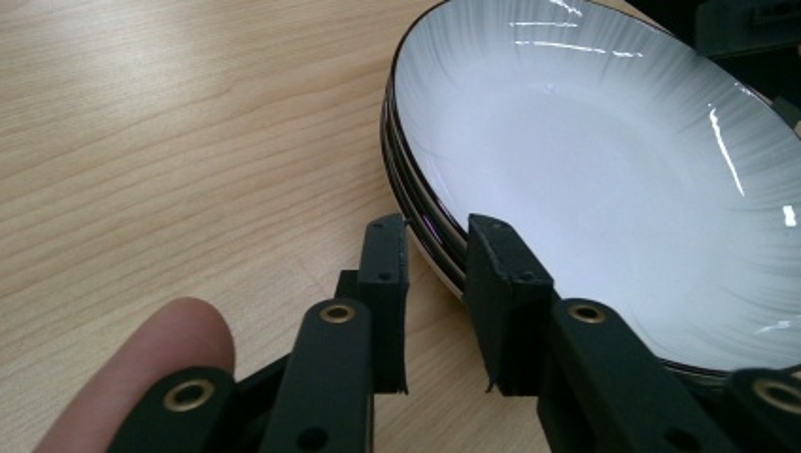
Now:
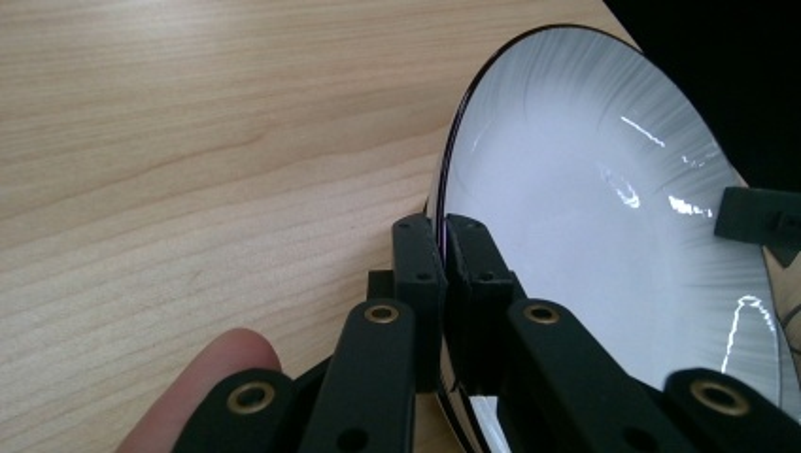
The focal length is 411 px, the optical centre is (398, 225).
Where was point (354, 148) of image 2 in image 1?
[319, 87]
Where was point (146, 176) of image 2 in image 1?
[126, 132]
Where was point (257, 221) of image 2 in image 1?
[235, 155]
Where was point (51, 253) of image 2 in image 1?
[46, 202]
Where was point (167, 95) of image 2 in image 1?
[137, 68]
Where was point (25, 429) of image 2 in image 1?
[38, 344]
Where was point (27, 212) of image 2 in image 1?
[20, 172]
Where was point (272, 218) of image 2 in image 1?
[250, 151]
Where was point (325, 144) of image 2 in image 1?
[292, 87]
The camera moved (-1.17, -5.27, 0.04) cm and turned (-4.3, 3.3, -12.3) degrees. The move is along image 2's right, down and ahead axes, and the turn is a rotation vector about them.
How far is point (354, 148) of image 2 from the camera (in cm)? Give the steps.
Match in image 1: (319, 87)
Lens distortion: small
With the camera's turn undone = (319, 87) rotated by (4.3, -3.3, 12.3) degrees = (328, 33)
Parallax in y = 33 - 148 = -115 px
Pixels from centre = 33 - 225 = -192 px
Depth = (focal length × move down - pixels from centre × move ahead) / parallax = (411 × (-5.27) - (-192) × 0.04) / (-115) = (-2165.97 - (-7.68)) / (-115) = -2158.29 / (-115) = 18.8 cm
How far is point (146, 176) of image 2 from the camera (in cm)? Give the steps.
Match in image 1: (126, 132)
Lens distortion: small
With the camera's turn undone = (126, 132) rotated by (4.3, -3.3, 12.3) degrees = (115, 32)
Parallax in y = 32 - 176 = -144 px
Pixels from centre = 32 - 225 = -193 px
Depth = (focal length × move down - pixels from centre × move ahead) / parallax = (411 × (-5.27) - (-193) × 0.04) / (-144) = (-2165.97 - (-7.72)) / (-144) = -2158.25 / (-144) = 15.0 cm
